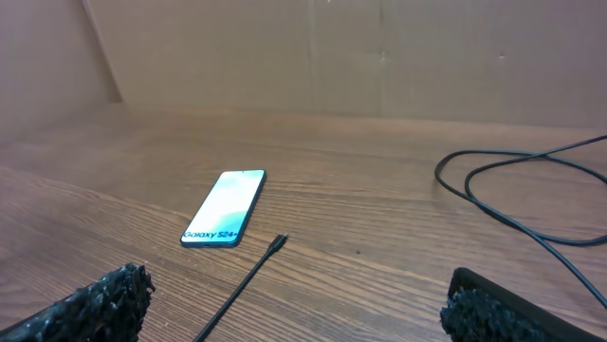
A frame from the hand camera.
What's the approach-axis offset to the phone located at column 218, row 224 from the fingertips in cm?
25.1cm

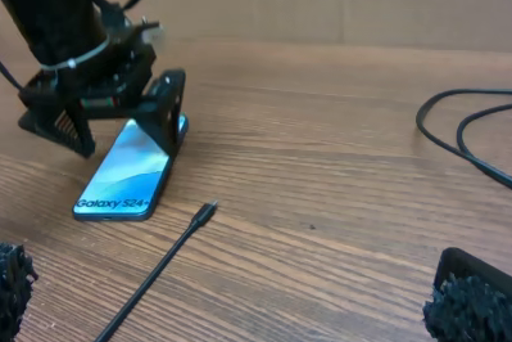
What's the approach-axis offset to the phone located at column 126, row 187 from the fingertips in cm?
25.2cm

